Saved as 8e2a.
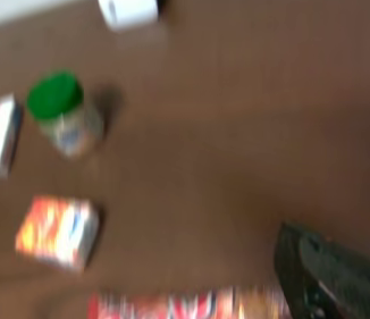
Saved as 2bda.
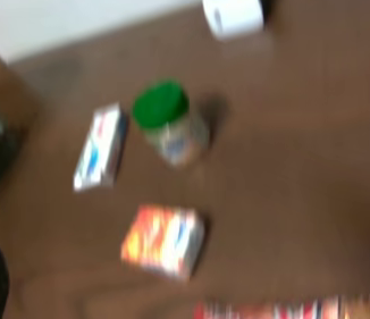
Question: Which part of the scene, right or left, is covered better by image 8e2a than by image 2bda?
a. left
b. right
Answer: b

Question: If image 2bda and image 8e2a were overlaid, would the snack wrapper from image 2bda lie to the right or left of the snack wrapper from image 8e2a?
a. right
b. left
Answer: a

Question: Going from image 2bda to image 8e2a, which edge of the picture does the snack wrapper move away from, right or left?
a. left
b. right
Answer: b

